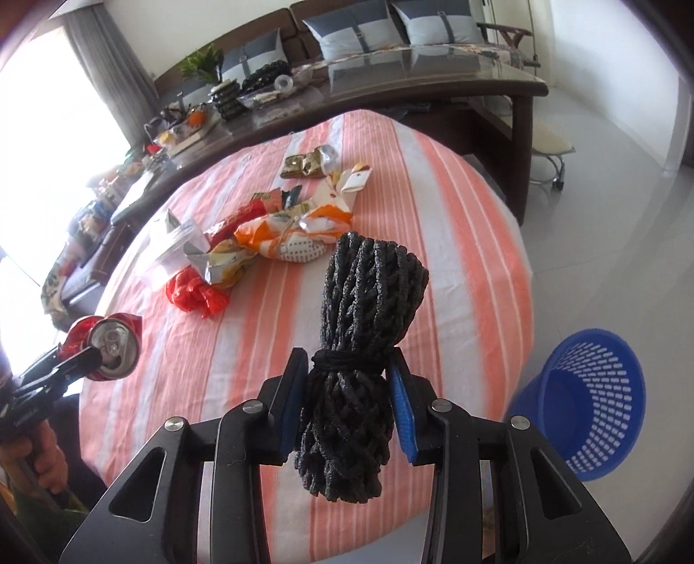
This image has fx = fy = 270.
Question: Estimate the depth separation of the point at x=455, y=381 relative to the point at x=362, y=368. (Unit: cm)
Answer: 5.6 centimeters.

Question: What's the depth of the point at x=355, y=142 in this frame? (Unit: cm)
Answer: 35.0 centimeters.

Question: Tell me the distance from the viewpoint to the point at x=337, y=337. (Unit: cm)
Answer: 10.3 centimeters.

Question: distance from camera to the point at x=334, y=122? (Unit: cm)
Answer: 42.8 centimeters.

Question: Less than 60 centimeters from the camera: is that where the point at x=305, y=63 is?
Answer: No.

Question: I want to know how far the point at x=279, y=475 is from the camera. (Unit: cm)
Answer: 15.0 centimeters.

